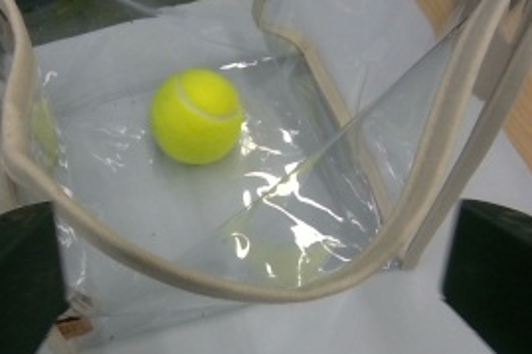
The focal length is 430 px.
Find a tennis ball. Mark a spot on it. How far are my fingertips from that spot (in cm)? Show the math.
Where the fingertips would meet: pixel (256, 254), depth ~ 11.2 cm
Tennis ball: pixel (196, 105), depth ~ 29.0 cm
Forward = object depth - fingertip depth = 29.0 - 11.2 = 17.8 cm
Right of the fingertips ~ -2.6 cm
Down from the fingertips ~ -9.0 cm
Total distance = sqrt(forward**2 + right**2 + down**2) = sqrt(17.8**2 + (-2.6)**2 + (-9.0)**2) = 20.1 cm
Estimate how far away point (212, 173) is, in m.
0.337
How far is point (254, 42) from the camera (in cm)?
38.2
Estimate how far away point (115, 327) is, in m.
0.297
